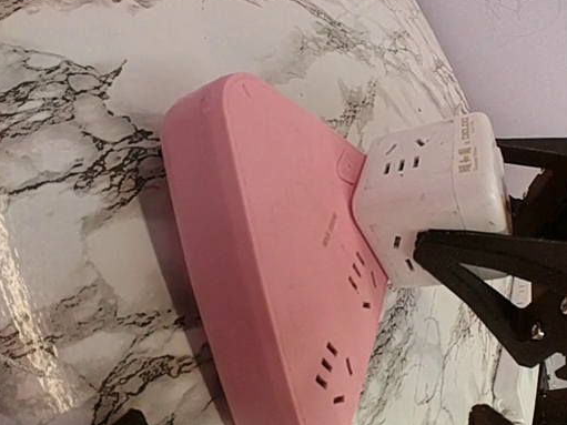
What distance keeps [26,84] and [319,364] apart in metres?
0.139

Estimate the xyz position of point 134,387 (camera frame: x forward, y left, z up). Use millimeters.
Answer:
(104, 48, -55)

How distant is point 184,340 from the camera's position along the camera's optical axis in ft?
0.402

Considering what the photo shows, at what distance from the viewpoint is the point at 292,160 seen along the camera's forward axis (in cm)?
12.3

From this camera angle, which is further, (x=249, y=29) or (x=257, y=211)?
(x=249, y=29)

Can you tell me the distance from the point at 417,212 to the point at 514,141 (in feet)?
0.233

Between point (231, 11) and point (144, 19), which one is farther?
point (231, 11)

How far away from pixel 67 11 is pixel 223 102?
0.312ft

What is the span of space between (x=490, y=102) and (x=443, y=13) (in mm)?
192

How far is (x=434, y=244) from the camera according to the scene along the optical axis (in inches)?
5.44

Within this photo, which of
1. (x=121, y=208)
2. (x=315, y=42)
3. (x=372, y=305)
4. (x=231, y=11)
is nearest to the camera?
(x=121, y=208)

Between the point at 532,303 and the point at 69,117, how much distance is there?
19.8cm

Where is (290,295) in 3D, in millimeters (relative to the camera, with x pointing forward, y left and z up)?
(108, -2, -24)

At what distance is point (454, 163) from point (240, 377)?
11.2 cm

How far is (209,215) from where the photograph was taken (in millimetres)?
103

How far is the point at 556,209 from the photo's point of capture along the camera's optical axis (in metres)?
0.152

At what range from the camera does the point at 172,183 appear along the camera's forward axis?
4.24 inches

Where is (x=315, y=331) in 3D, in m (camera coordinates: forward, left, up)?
(0.114, -0.010, -0.037)

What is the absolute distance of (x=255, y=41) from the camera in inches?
8.05

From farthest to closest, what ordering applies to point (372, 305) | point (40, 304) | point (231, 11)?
point (231, 11) → point (372, 305) → point (40, 304)

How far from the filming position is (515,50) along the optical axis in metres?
0.530

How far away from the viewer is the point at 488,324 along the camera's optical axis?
14.2 centimetres

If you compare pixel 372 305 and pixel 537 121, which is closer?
pixel 372 305
